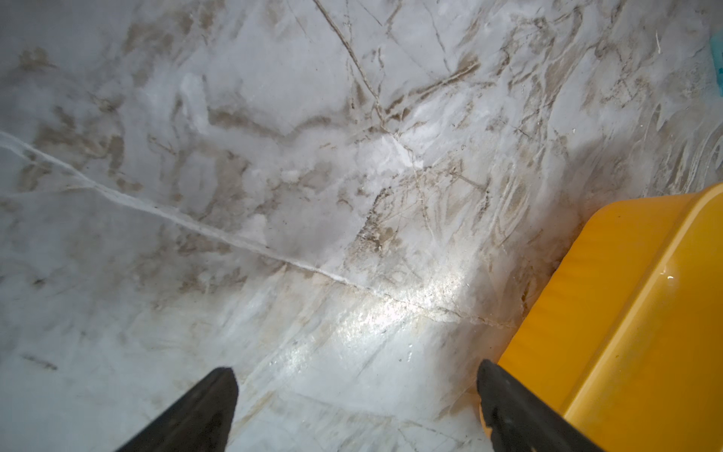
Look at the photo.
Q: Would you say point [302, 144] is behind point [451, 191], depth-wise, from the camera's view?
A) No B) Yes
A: A)
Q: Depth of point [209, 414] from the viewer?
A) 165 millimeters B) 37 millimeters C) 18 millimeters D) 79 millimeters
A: D)
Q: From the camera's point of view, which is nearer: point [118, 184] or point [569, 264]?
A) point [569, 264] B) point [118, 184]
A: B)
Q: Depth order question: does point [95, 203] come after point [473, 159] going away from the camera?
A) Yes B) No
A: B)
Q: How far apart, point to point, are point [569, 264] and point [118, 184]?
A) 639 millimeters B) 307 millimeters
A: B)
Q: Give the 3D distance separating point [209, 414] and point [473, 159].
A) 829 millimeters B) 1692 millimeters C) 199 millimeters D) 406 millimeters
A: C)
